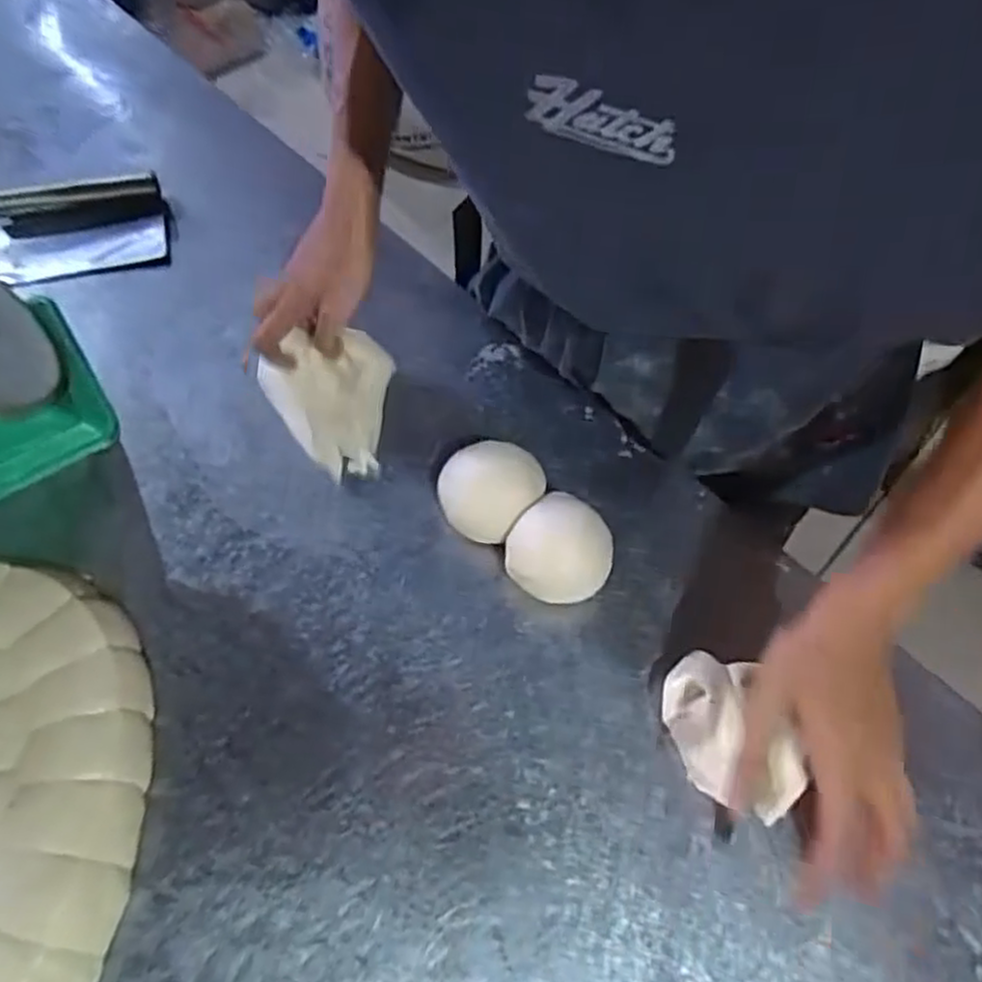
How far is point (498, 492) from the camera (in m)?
0.568
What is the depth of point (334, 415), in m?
0.578
